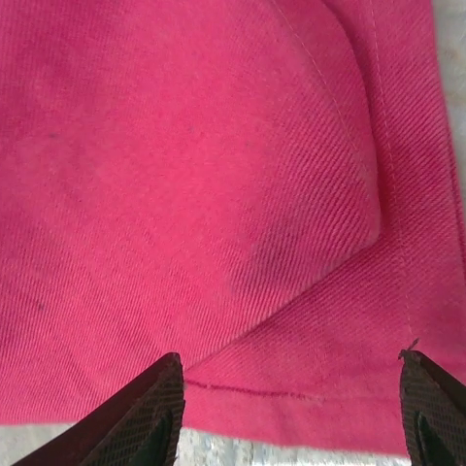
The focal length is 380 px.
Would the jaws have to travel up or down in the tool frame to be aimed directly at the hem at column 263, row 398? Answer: down
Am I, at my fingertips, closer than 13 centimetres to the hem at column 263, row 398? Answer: yep
